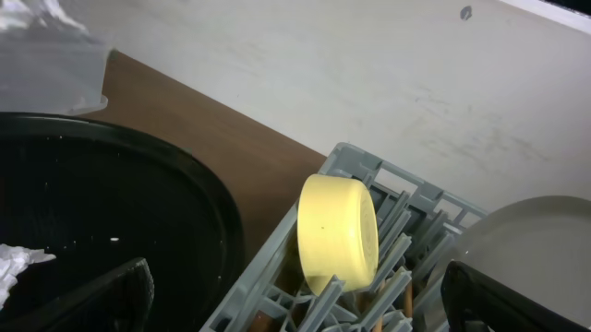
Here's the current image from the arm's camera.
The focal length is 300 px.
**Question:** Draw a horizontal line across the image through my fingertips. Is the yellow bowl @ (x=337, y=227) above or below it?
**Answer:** above

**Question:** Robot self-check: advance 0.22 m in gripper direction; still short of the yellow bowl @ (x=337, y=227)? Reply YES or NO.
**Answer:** NO

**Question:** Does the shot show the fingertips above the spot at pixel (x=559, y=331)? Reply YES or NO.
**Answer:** YES

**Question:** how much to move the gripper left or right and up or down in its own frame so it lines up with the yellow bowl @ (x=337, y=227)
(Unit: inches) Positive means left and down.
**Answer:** -1.4, 3.0

